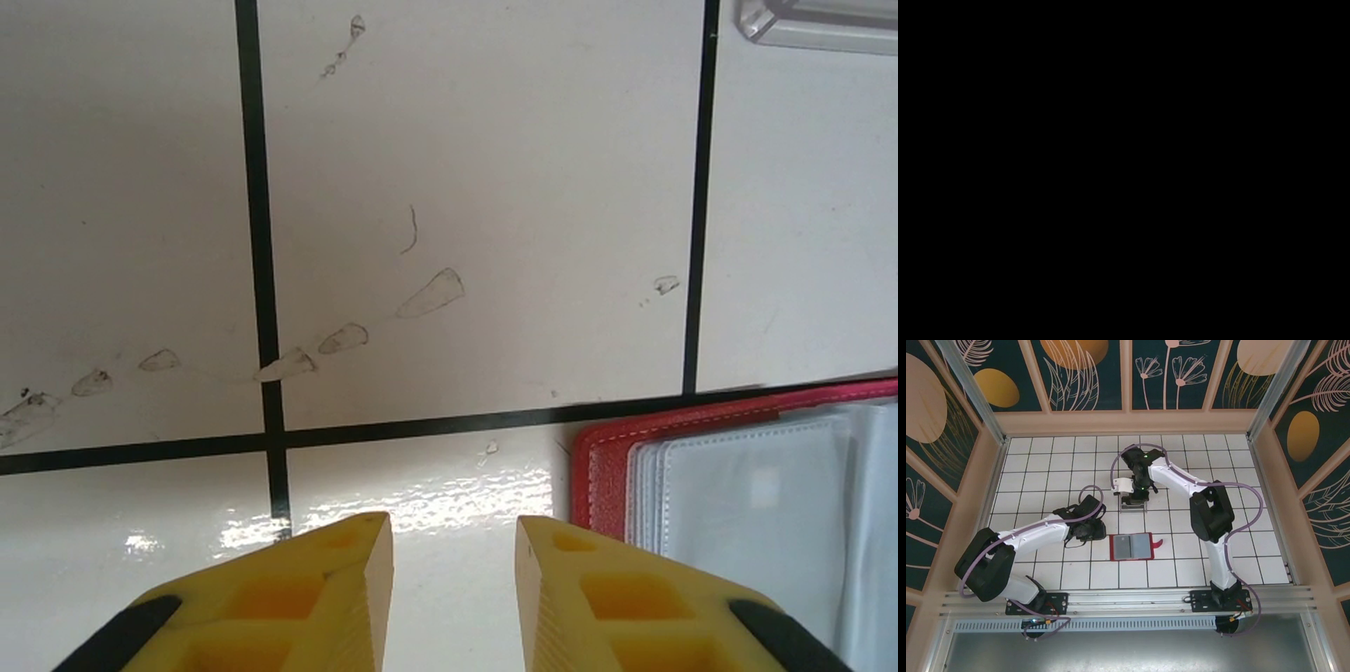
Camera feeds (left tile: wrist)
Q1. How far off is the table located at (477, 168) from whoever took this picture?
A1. ~11.7 centimeters

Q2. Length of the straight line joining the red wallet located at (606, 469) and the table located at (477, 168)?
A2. ~7.4 centimeters

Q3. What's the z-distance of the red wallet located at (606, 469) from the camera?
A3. ~12.9 centimeters

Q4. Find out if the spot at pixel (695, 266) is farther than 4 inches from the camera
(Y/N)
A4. Y

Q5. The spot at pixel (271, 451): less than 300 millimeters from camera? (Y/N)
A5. Y

